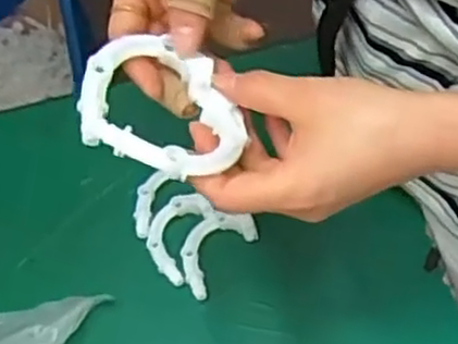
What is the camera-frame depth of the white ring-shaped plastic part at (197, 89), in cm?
40.1
